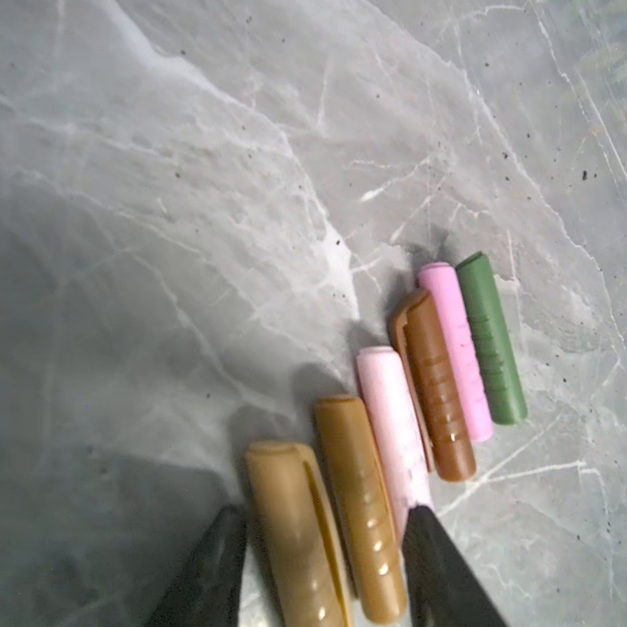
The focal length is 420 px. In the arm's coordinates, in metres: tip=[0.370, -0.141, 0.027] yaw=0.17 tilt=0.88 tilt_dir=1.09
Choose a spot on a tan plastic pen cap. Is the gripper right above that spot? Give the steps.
Tan plastic pen cap: pixel (294, 536)
Where the gripper would land: (309, 528)
Error right in the image ~ -0.003 m
Error up in the image ~ 0.000 m
Image right, in the arm's axes = (cos(yaw), sin(yaw)) = (cos(0.17), sin(0.17)) = (0.986, 0.169)
Image up, in the arm's axes = (-sin(yaw), cos(yaw)) = (-0.169, 0.986)
Move = error right * image right + error up * image up = -0.003 * (0.986, 0.169) + 0.000 * (-0.169, 0.986) = (-0.003, -0.001) m
Goal = tip + move = (0.370, -0.141) + (-0.003, -0.001) = (0.367, -0.142) m
Distance to move = sqrt((-0.003)**2 + (-0.001)**2) = 0.003 m
Lined up (within 0.02 m)? 0.003 < 0.02, so yes
